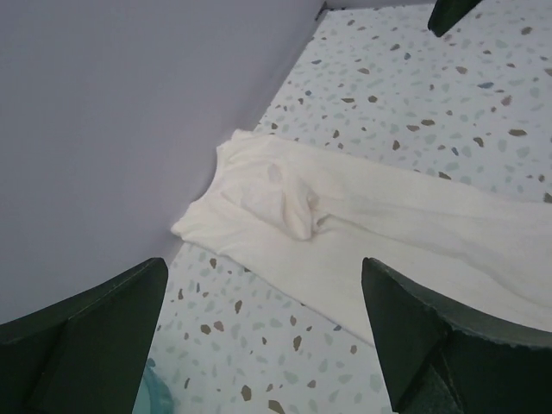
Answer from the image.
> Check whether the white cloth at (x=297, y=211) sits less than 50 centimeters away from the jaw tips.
yes
